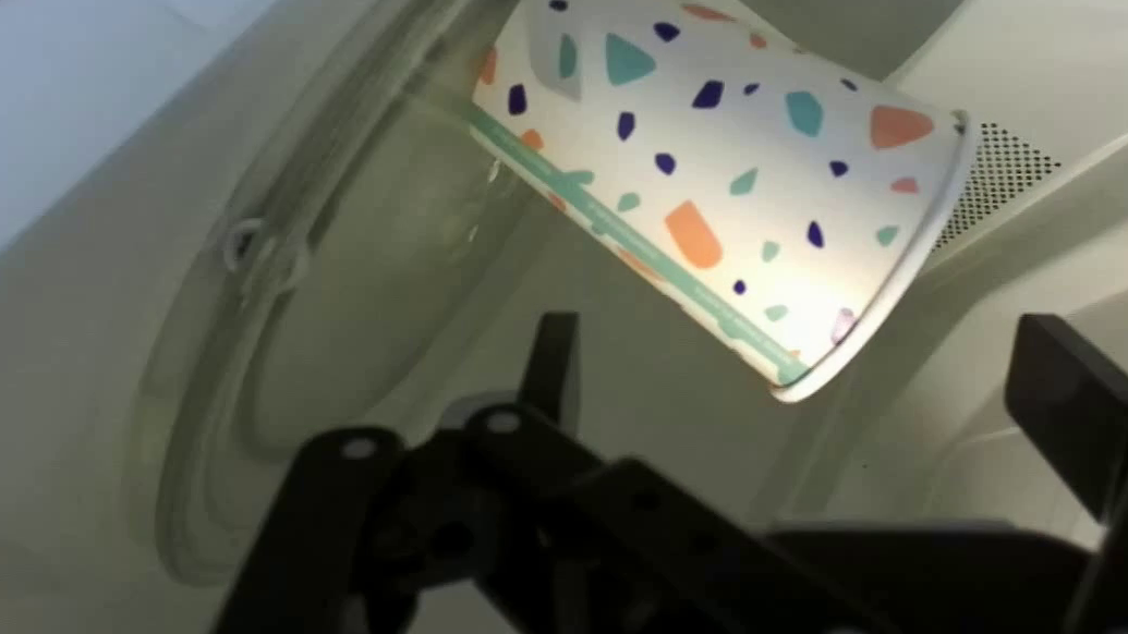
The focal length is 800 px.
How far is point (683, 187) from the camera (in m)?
0.190
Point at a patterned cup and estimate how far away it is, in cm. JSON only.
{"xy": [759, 174], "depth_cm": 18.4}
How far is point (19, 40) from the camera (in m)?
0.118
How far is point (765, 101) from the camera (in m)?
0.187
